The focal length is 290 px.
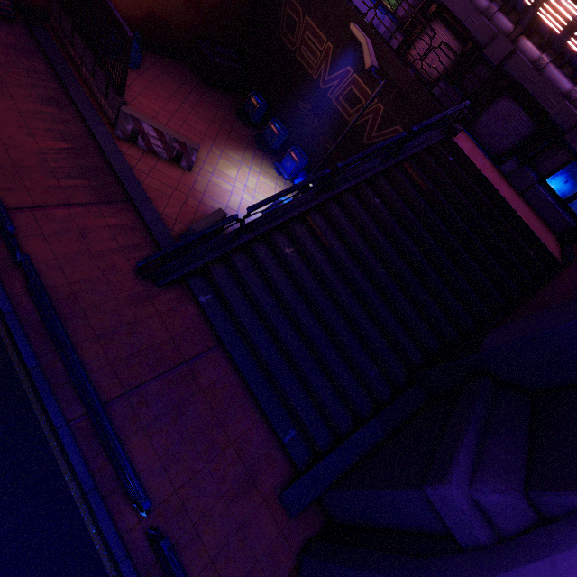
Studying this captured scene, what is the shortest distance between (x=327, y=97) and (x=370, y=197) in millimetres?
6890

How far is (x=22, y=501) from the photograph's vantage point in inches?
185

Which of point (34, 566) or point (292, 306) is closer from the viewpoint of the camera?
point (34, 566)

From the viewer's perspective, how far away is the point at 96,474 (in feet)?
17.1

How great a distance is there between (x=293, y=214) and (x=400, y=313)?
4417 millimetres

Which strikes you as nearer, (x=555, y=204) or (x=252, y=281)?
(x=252, y=281)

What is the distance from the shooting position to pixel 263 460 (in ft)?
22.6

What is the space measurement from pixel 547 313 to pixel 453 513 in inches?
188

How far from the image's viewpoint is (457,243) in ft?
31.2

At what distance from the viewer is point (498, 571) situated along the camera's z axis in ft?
12.2

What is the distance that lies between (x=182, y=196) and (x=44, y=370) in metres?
6.35

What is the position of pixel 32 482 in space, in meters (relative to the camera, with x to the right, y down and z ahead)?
(-4.33, 3.28, 4.87)

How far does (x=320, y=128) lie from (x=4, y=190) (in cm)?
1209

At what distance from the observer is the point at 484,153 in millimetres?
13492

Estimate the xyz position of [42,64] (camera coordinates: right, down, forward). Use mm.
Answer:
(-7910, -7214, 9289)

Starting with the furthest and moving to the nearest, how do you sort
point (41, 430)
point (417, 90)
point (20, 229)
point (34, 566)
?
point (417, 90) → point (20, 229) → point (41, 430) → point (34, 566)

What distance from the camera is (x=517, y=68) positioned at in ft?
39.6

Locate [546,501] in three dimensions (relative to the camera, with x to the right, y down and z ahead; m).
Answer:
(3.68, 3.04, 4.11)

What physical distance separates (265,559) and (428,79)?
65.1ft

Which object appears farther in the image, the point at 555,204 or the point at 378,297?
the point at 555,204

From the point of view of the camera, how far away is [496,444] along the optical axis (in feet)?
16.7

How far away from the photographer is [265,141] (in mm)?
14188

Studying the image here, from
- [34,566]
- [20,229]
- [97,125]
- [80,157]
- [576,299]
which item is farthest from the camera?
[97,125]
